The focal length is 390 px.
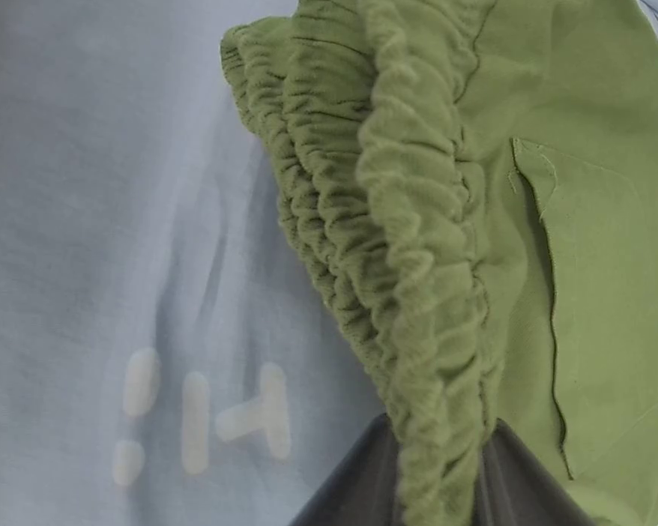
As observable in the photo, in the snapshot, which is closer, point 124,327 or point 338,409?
point 124,327

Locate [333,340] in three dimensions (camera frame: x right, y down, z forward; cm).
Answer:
(0.1, 2.4, 12.3)

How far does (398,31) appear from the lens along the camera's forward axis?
0.191ft

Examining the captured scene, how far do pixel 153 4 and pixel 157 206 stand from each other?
68 millimetres

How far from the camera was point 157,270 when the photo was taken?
0.343ft

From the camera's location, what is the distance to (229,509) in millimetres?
103

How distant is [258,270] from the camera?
0.117 m

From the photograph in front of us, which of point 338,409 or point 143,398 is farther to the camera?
point 338,409

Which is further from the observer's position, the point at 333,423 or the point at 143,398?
the point at 333,423

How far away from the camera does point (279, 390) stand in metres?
0.114

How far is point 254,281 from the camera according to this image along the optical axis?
116 mm

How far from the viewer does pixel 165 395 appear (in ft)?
0.331

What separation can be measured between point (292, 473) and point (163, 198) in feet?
0.280

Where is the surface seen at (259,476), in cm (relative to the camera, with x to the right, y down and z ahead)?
(-2.2, 6.0, 10.8)

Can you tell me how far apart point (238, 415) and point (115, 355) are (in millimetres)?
36

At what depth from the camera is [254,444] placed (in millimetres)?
109

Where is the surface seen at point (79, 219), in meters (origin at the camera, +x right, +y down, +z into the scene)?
(-0.066, -0.009, 0.098)

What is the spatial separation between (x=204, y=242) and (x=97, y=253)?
0.093 ft

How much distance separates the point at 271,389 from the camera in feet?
0.371

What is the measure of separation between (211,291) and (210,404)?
1.19 inches

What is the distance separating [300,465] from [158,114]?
4.30 inches
